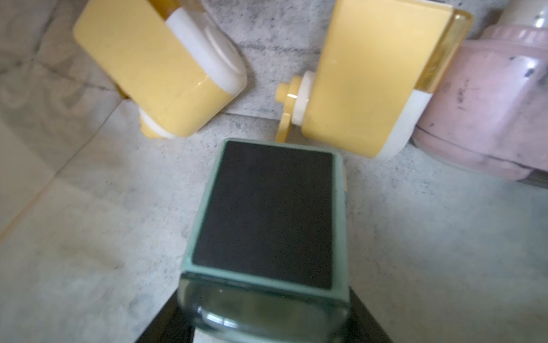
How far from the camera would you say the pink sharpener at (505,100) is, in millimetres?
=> About 115 millimetres.
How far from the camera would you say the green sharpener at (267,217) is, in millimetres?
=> About 72 millimetres.
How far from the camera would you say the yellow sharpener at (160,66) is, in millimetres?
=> About 118 millimetres.
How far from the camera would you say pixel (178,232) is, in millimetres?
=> About 149 millimetres.
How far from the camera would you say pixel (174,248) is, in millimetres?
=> About 145 millimetres.
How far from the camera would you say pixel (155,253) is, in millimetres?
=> About 142 millimetres.
